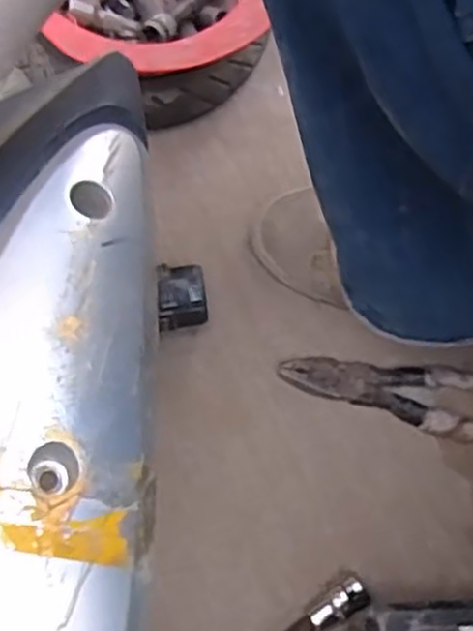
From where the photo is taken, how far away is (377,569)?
1.802 ft

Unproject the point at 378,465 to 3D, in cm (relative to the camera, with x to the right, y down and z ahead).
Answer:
(9.9, 10.2, 57.2)

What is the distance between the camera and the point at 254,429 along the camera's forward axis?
57.7 centimetres

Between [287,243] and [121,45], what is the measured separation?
199mm

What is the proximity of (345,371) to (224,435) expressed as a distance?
0.332 ft

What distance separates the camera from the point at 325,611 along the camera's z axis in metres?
0.518

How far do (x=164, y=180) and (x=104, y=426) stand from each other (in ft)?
1.091

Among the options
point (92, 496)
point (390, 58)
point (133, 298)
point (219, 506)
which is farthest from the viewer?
point (219, 506)

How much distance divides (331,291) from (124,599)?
1.042 feet

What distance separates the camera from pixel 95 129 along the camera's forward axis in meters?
0.418

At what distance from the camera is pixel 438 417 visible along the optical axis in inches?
22.49

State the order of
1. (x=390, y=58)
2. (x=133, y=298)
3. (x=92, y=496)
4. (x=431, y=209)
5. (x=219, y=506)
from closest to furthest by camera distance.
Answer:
(x=390, y=58) → (x=92, y=496) → (x=133, y=298) → (x=431, y=209) → (x=219, y=506)

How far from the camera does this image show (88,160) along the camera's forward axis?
40.3cm

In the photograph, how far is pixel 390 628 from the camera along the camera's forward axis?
0.463 metres

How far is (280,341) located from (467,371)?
0.457 ft

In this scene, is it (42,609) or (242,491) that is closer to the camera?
(42,609)

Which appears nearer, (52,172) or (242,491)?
(52,172)

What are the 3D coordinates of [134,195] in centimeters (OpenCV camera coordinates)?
(-5.6, -6.7, 40.9)

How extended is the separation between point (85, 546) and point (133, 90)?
0.263m

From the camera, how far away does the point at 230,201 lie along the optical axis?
0.633 metres

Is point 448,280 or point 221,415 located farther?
point 221,415

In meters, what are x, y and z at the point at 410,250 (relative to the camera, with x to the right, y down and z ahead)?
(0.098, -0.039, 0.438)

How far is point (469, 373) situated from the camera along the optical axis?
58.9cm
